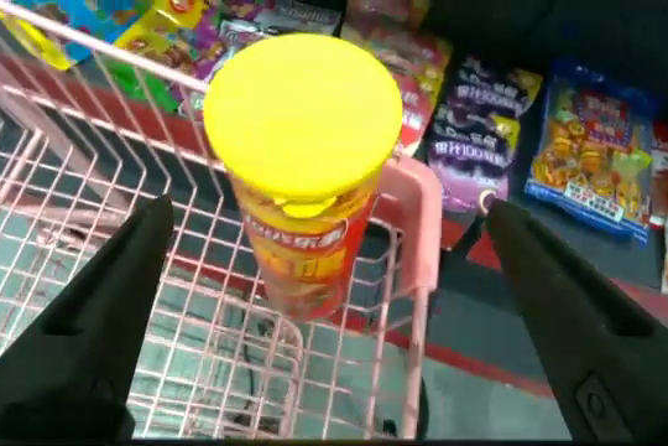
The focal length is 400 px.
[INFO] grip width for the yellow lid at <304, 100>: 68 mm.
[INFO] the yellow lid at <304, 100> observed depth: 140 mm.
